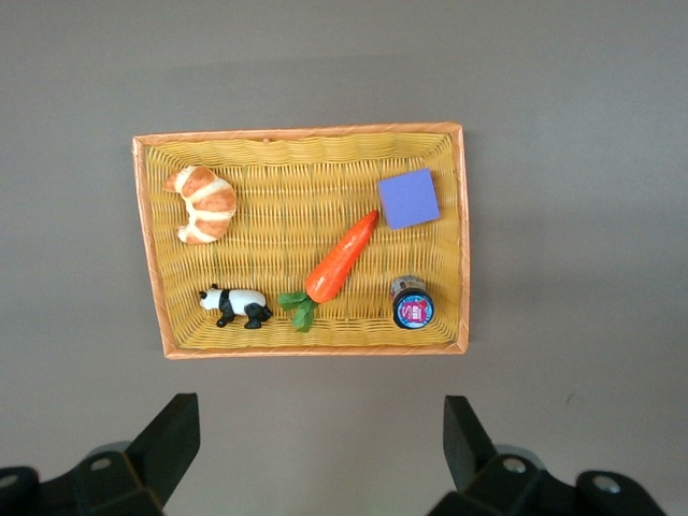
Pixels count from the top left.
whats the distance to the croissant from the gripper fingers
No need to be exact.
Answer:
About 0.41m
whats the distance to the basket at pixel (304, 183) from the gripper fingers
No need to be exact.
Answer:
About 0.43m
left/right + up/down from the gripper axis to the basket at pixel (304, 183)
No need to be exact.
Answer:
Left by 0.05m, up by 0.13m
